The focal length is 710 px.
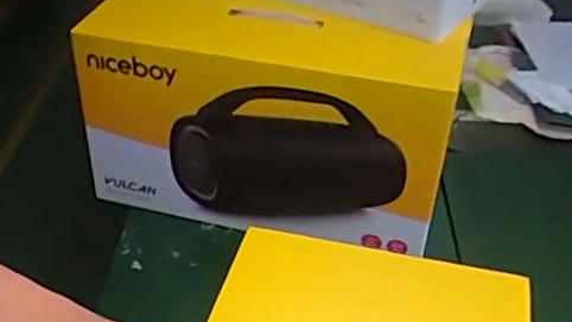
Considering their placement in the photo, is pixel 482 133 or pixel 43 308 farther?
pixel 482 133

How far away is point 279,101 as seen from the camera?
2.459 feet

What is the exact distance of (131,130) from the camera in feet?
2.76

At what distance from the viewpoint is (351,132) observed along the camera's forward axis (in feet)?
2.48

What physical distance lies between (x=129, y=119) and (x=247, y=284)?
35.4 cm

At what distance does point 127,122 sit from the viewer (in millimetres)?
839

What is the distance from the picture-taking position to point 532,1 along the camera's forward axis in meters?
1.60

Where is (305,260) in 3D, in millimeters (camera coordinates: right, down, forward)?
(14, 73, 521)

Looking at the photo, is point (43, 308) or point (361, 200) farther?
point (361, 200)

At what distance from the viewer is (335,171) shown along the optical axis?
790mm

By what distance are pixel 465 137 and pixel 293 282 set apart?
0.71m

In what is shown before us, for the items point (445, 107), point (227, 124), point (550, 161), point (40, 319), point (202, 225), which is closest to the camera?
point (40, 319)

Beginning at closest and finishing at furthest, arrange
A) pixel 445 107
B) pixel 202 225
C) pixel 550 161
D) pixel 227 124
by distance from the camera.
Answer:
1. pixel 445 107
2. pixel 227 124
3. pixel 202 225
4. pixel 550 161

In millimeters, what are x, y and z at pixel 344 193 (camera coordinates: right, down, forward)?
(65, 36, 803)

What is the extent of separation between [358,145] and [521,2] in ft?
3.19

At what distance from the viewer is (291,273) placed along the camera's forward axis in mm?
533

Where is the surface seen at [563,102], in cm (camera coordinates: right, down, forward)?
(41.8, -8.7, 112.6)

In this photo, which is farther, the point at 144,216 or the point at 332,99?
the point at 144,216

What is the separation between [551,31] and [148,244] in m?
0.93

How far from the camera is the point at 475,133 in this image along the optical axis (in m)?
1.16

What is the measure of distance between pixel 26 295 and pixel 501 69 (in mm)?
1037

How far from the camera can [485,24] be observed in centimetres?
145.9

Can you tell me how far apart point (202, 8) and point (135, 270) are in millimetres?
330
